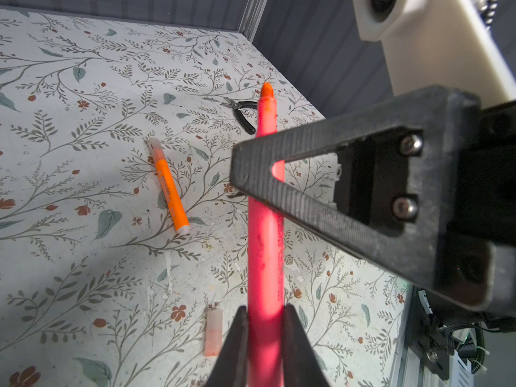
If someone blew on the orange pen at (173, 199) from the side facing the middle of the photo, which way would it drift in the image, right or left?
left
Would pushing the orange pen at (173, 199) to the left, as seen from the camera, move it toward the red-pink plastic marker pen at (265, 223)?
no
